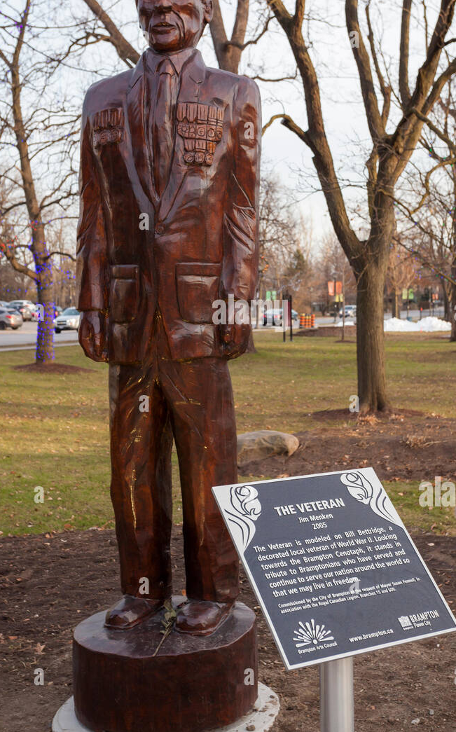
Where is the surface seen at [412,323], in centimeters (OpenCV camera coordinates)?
(1057, -245, 4870)

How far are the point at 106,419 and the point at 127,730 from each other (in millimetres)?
10520

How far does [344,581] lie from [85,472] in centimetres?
710

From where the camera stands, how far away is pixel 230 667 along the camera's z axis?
139 inches

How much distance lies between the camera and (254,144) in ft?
12.3

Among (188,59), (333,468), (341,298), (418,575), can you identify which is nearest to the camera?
(418,575)

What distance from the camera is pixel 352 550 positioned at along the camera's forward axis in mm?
2912

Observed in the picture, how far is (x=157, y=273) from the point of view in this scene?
3.61 meters

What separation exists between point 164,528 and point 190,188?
1.50m

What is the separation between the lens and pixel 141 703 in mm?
3457

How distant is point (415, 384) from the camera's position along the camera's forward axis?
18.1 metres

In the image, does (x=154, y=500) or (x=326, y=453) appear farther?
(x=326, y=453)

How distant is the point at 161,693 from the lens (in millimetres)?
3440

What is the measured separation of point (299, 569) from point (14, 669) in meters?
2.19

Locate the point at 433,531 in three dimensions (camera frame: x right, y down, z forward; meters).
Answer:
(1.67, 1.35, 6.96)

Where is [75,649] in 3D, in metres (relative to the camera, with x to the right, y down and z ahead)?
(-0.64, 1.20, 3.65)

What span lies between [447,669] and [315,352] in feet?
75.1

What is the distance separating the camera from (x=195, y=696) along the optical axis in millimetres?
3460

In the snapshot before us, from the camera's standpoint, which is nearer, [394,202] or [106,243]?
[106,243]

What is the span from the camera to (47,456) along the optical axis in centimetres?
1055

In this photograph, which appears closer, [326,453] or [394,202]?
[326,453]

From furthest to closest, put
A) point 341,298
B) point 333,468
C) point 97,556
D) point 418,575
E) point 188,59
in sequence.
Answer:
point 341,298 > point 333,468 > point 97,556 > point 188,59 > point 418,575

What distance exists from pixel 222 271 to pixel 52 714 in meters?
2.09
